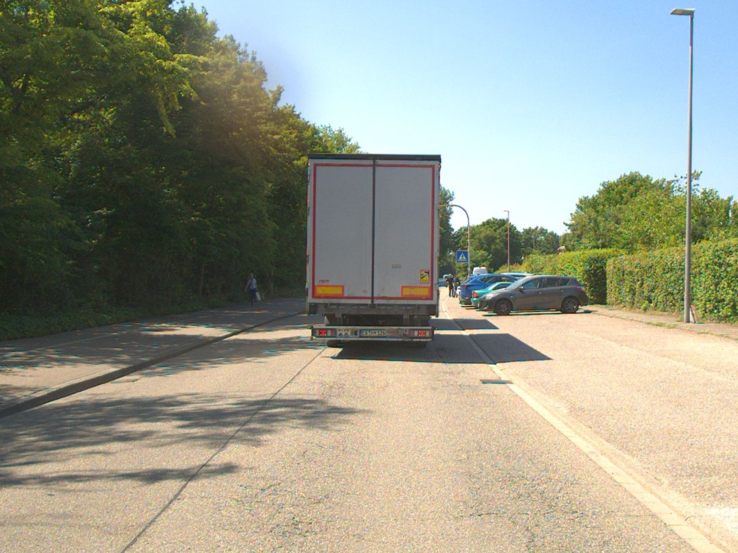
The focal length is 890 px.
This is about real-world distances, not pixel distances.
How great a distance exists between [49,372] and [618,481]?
1057 cm

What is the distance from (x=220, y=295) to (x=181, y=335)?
21.0m

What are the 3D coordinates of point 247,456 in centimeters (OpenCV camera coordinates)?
(-103, 145, 755)

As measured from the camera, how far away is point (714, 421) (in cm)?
915

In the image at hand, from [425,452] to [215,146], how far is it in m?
28.6

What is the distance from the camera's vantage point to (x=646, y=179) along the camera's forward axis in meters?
76.5

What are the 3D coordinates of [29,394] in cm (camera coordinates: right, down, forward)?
(-453, 150, 1212)

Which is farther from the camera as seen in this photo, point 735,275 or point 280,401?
point 735,275

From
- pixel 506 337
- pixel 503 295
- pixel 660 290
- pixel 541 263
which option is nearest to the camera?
pixel 506 337

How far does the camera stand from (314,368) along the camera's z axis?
15.7 metres

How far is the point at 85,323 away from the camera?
981 inches

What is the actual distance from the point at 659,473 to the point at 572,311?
27985 millimetres

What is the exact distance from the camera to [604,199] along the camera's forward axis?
255 ft

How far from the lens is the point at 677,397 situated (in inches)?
436

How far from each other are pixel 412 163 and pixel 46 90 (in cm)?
1098

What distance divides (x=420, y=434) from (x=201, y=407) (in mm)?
3107

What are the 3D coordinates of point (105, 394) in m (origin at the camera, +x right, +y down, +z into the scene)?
(-3.73, 1.59, 12.78)

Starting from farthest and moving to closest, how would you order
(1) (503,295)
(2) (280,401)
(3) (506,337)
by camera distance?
(1) (503,295) > (3) (506,337) > (2) (280,401)

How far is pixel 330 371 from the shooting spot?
15.0 metres

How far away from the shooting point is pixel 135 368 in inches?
647

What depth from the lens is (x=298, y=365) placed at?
15938mm

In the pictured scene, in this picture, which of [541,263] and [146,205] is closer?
[146,205]

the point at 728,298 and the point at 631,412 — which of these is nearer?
the point at 631,412
